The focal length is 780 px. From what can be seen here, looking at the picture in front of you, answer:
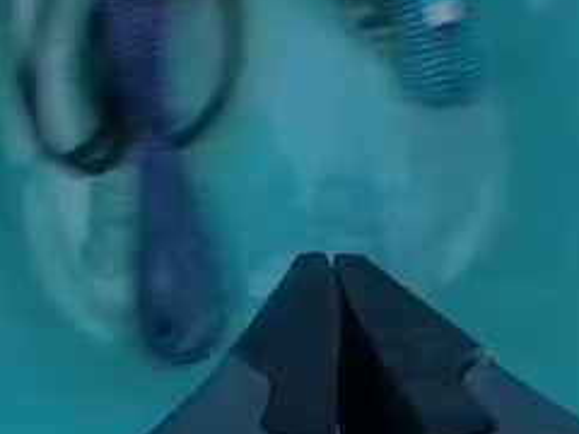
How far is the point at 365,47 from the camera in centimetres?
24.4

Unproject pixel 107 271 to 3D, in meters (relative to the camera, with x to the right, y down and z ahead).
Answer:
(-0.058, 0.017, 0.247)

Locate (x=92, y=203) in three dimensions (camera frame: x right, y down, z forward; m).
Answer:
(-0.062, -0.004, 0.245)

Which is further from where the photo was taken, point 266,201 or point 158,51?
point 266,201

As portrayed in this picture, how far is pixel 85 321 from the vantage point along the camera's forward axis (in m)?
0.247

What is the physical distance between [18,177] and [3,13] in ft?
0.167

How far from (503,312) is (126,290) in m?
0.115

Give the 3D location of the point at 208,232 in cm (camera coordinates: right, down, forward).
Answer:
(-2.5, 0.4, 24.3)

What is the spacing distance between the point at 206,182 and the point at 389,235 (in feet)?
0.197

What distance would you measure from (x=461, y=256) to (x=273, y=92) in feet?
0.258

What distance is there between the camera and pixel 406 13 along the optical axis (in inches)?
9.40

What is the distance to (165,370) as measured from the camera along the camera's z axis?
0.794 feet

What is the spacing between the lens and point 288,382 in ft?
0.229

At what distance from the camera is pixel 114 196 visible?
9.61 inches

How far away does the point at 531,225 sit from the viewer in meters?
0.245

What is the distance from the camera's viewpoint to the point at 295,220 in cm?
24.8

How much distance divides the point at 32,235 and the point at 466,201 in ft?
0.446

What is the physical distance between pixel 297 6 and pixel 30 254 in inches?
4.45

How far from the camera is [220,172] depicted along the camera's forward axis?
246 millimetres
